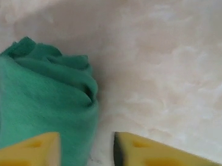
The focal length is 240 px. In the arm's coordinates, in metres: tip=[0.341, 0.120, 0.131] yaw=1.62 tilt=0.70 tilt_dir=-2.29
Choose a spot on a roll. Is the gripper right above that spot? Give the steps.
Roll: pixel (44, 99)
Going straight down, the gripper lands at: (162, 97)
Offset right in the image ≈ -0.055 m
Offset up in the image ≈ 0.007 m
Image right, in the arm's axes = (cos(yaw), sin(yaw)) = (cos(1.62), sin(1.62)) = (-0.049, 0.999)
Image up, in the arm's axes = (-sin(yaw), cos(yaw)) = (-0.999, -0.049)
Move = offset right * image right + offset up * image up = -0.055 * (-0.049, 0.999) + 0.007 * (-0.999, -0.049) = (-0.004, -0.055) m
New position = tip + move = (0.341, 0.120) + (-0.004, -0.055) = (0.337, 0.065) m
Distance to move = sqrt((-0.004)^2 + (-0.055)^2) = 0.055 m
Lined up (within 0.02 m)? 0.055 >= 0.02, so no
